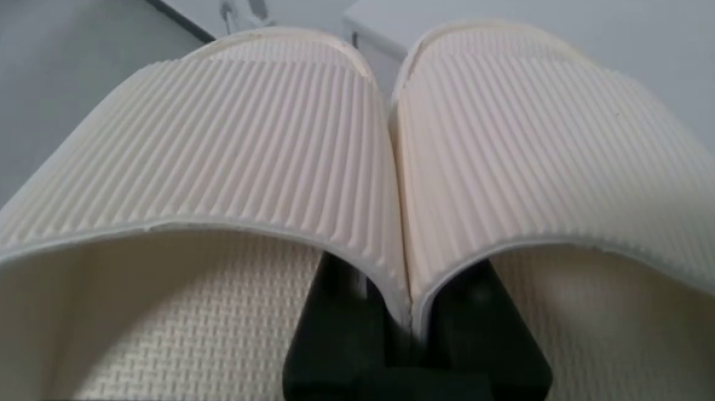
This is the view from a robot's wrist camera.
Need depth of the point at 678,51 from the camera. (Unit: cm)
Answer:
32.0
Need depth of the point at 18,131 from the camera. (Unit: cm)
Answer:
144.2
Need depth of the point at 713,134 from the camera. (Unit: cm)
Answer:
27.3
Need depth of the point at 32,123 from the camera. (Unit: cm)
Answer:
145.7
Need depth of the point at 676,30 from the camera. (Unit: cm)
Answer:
33.4
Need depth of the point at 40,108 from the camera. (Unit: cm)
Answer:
148.2
